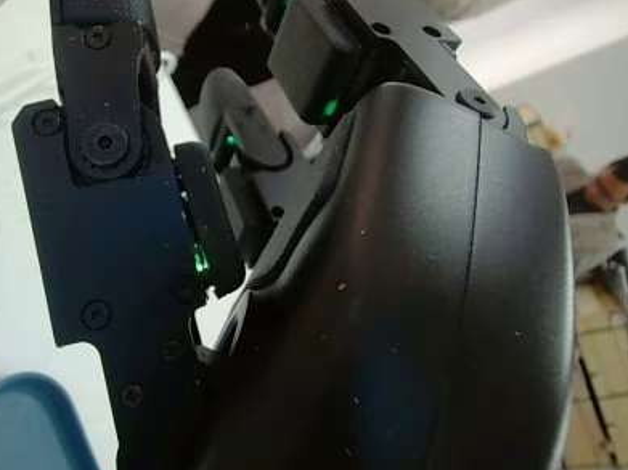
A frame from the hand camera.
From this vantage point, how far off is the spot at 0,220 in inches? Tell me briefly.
Around 10.3 in.

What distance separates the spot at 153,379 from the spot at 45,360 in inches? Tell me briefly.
roughly 9.9 in

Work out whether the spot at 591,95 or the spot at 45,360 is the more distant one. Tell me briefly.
The spot at 591,95 sits farther back.

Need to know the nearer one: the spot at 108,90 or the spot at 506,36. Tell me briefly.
The spot at 108,90 is closer to the camera.

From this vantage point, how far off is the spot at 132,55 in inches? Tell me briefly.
The depth is 2.8 in.

